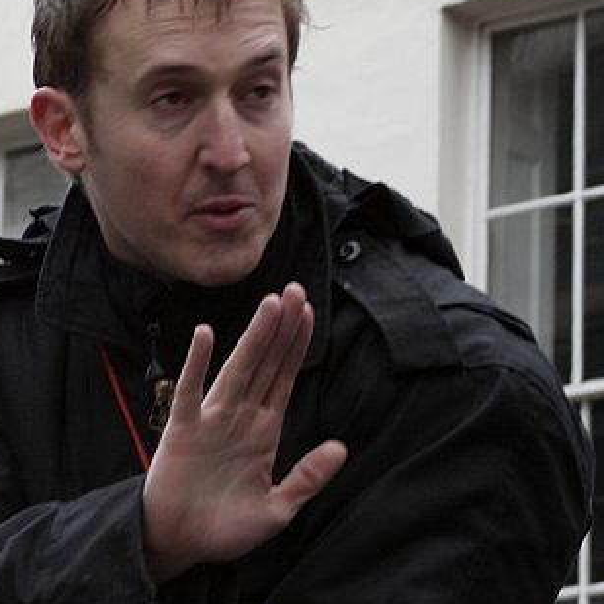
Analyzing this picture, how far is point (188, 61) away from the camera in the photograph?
220 inches

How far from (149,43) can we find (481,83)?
1046cm

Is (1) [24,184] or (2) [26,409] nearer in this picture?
(2) [26,409]

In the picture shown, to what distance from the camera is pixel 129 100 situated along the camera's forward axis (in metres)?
5.68

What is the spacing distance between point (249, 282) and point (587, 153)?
9964mm

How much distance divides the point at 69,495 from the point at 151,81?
44 centimetres

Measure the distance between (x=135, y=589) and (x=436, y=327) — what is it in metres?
0.60

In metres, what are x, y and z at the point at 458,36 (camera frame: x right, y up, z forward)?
(0.46, 0.78, 16.14)

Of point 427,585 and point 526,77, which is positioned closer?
point 427,585

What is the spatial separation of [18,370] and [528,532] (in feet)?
2.23

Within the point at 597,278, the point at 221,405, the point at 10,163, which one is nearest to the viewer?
the point at 221,405

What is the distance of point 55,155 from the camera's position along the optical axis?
5993mm

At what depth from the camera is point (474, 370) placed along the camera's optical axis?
532 centimetres

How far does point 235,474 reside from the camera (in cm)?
494

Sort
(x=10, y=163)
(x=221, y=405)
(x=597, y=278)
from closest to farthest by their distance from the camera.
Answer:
(x=221, y=405)
(x=597, y=278)
(x=10, y=163)

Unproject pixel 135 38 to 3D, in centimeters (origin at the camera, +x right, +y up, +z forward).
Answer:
(-17, 27, 569)

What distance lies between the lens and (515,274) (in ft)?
51.8

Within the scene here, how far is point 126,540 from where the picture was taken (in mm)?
4933

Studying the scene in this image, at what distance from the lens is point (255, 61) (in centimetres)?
561

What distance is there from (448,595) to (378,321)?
39 cm

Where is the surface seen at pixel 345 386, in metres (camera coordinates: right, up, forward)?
(0.04, -0.08, 5.41)

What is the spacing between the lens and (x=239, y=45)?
5.62 m
